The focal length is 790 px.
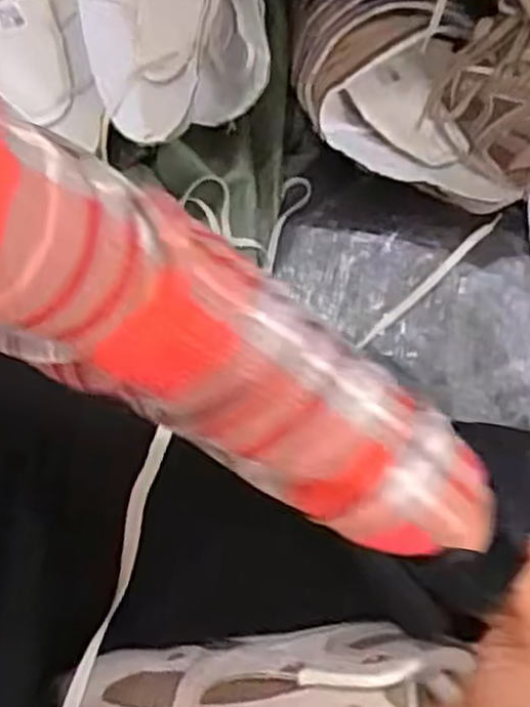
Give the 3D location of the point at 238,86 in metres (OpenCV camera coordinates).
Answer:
(-0.025, -0.250, 0.730)

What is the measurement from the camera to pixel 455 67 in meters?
0.73

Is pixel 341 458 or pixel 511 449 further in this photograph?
pixel 511 449

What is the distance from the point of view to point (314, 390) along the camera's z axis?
0.31 meters

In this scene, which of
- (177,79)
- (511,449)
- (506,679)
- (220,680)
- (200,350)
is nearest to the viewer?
(200,350)

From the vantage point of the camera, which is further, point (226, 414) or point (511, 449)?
point (511, 449)

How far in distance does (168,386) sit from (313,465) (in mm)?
69

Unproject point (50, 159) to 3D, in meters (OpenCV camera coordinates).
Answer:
(-0.069, -0.062, 0.248)

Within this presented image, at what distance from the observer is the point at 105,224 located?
26.0cm

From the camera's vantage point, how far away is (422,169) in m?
0.72

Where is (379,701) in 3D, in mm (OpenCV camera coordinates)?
(53, 161, 372)

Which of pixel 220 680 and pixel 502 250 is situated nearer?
pixel 220 680

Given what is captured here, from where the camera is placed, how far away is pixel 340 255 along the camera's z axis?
0.73 m

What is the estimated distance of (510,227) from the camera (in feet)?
2.44

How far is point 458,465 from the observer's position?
34.1 cm

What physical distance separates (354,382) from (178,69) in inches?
17.88

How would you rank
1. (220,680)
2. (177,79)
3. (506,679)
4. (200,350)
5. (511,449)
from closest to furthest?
(200,350), (506,679), (220,680), (511,449), (177,79)

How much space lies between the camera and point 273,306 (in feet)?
1.02

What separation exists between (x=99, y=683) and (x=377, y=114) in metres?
0.56

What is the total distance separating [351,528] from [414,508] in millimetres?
31

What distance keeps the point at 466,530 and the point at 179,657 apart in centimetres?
19.5

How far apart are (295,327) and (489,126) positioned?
18.56 inches

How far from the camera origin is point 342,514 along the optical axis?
339 mm
